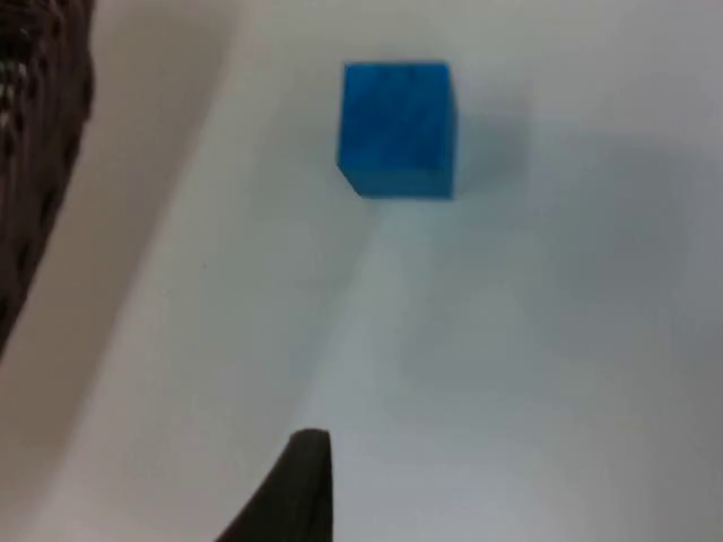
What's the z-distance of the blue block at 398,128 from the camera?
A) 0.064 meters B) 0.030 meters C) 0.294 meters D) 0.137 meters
C) 0.294 meters

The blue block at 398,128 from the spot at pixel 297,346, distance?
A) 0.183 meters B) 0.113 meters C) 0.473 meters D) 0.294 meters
B) 0.113 meters

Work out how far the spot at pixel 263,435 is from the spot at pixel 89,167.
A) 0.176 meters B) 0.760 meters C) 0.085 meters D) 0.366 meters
A) 0.176 meters

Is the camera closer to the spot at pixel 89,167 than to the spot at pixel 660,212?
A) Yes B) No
B) No

